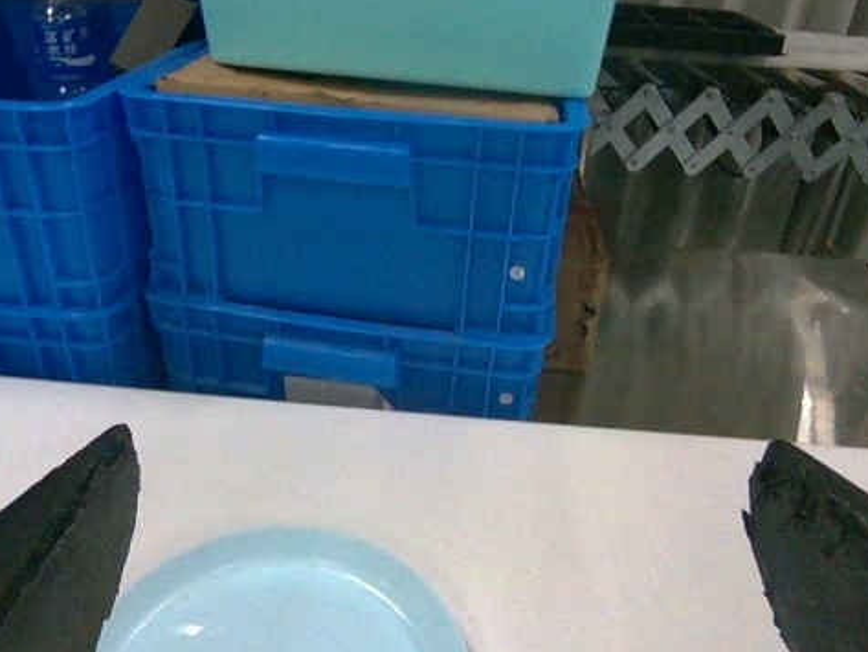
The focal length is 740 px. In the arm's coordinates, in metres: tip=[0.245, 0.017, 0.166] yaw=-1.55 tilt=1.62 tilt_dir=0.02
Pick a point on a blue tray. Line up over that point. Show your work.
Blue tray: at (283, 634)
Going straight down, the gripper lands: below the image
Offset right in the image: about -0.052 m
Offset up in the image: about 0.169 m
Image right, in the arm's axes = (cos(yaw), sin(yaw)) = (cos(-1.55), sin(-1.55)) = (0.021, -1.000)
Image up, in the arm's axes = (-sin(yaw), cos(yaw)) = (1.000, 0.021)
Move = offset right * image right + offset up * image up = -0.052 * (0.021, -1.000) + 0.169 * (1.000, 0.021) = (0.168, 0.056) m
New position = tip + move = (0.245, 0.017) + (0.168, 0.056) = (0.413, 0.073) m
Length of the move = sqrt(0.168^2 + 0.056^2) = 0.177 m
Lined up already (within 0.02 m)? 0.177 >= 0.02, so no
